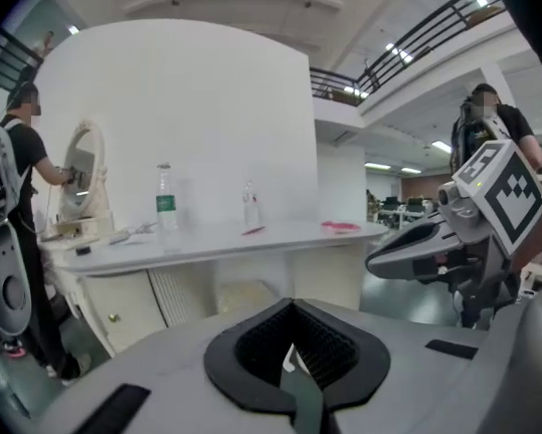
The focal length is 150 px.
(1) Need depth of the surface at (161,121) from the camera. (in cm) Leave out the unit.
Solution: 73
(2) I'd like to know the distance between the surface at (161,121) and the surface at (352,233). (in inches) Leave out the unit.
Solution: 44
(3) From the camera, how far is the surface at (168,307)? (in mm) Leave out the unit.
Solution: 365
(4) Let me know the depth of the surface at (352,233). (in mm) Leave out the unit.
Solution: 366
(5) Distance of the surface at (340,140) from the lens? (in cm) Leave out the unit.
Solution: 343
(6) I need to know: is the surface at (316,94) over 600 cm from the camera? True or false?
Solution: false
